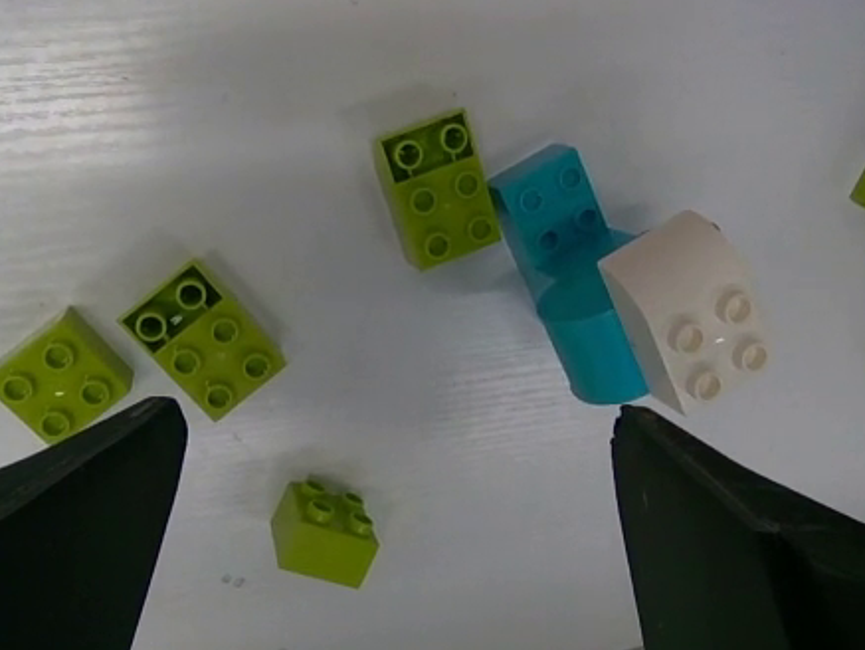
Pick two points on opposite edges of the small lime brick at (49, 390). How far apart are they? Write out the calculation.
Real size ≈ 3.4 cm
Opposite edges: (19, 419), (101, 341)
Size in the image = √((101 - 19)² + (419 - 341)²) = 113 px
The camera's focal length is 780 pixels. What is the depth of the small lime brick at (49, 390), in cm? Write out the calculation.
Distance = focal length · real size / size in the image = 780 · 3.4 / 113 = 23.5 cm
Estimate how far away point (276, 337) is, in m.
0.278
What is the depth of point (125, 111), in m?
0.244
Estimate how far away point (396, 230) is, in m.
0.278
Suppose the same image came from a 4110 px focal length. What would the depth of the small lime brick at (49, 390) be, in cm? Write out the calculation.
Distance = focal length · real size / size in the image = 4110 · 3.4 / 113 = 123.7 cm
